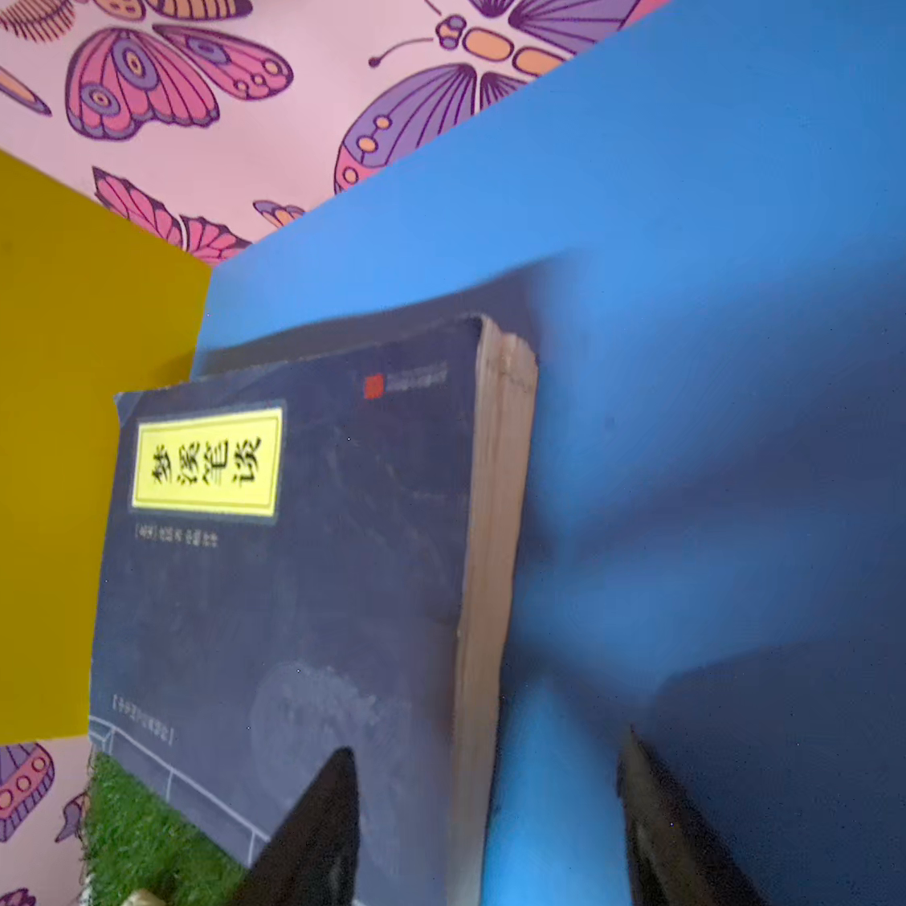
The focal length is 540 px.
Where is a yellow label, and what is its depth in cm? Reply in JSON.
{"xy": [205, 467], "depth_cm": 17.6}
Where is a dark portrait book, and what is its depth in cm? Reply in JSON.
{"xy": [317, 493], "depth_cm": 13.8}
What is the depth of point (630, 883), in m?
0.089
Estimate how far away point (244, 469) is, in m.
0.160
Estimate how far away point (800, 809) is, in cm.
8.4
